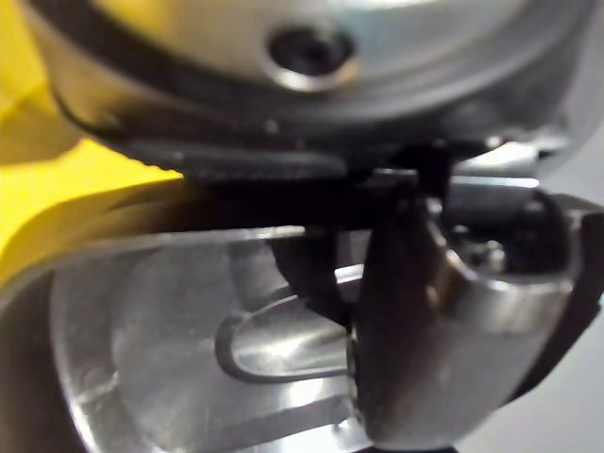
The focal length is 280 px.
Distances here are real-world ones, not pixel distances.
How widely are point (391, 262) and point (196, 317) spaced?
7.9 centimetres

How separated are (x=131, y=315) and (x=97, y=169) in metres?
0.047

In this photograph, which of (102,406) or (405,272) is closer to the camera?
(405,272)

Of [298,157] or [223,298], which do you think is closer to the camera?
[298,157]

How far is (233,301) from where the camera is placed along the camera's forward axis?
99 millimetres

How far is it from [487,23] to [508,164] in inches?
0.76

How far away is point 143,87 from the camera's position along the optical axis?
0.134 ft

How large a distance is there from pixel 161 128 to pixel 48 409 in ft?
0.315

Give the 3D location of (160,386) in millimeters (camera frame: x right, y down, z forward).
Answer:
(-57, 54, 105)

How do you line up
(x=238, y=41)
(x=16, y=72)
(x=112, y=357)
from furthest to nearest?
(x=112, y=357) > (x=16, y=72) > (x=238, y=41)

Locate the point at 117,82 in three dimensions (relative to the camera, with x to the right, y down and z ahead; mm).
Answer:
(-28, -23, 40)

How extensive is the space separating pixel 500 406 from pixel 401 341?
22 millimetres

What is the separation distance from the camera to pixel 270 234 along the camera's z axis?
2.46 inches

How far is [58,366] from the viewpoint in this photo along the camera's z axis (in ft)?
0.278

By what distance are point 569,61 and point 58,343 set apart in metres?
0.158

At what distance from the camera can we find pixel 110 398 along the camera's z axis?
9.9cm

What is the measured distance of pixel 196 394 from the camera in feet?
0.359

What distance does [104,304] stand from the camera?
0.285ft

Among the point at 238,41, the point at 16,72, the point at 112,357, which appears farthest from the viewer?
the point at 112,357

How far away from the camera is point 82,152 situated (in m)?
0.084

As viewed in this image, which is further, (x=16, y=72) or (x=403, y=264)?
(x=16, y=72)

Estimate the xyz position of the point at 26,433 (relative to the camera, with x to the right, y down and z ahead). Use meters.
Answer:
(-0.082, 0.054, 0.076)

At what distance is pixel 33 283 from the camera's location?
68mm
